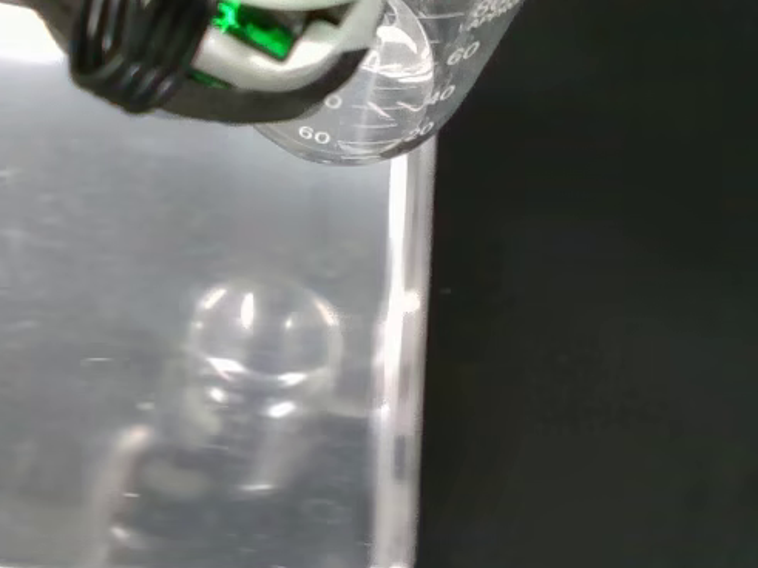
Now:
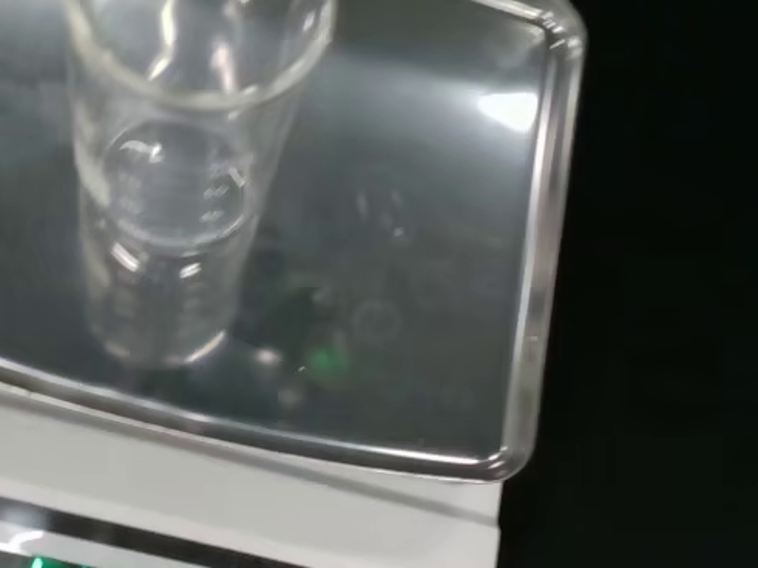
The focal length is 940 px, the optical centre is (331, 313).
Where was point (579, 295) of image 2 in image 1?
[492, 360]
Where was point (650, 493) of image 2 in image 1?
out of view
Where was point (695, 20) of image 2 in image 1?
[600, 49]
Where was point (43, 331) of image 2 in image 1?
out of view
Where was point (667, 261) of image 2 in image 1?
[588, 313]
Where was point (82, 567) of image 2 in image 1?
out of view
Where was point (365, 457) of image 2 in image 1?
out of view
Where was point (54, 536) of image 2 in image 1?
out of view
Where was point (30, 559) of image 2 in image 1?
out of view
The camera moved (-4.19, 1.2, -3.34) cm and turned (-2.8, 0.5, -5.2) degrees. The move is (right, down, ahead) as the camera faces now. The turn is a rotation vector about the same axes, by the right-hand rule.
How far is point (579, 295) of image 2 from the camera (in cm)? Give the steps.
Same point in image 1: (492, 360)
Lens distortion: small
Corrected for the turn = (492, 360) rotated by (2.8, -0.5, 5.2) degrees = (481, 328)
Disparity in x = 481 - 579 = -98 px
Pixels from centre = 481 - 331 = 150 px
Depth = (focal length * move right - pixels from centre * move ahead) / disparity = (940 * (-4.19) - 150 * (-3.34)) / (-98) = (-3938.6 - (-501)) / (-98) = -3437.6 / (-98) = 35.1 cm
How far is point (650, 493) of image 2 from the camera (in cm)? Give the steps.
Same point in image 1: out of view, so can't triangulate
Depth by eye ~ 33.2 cm
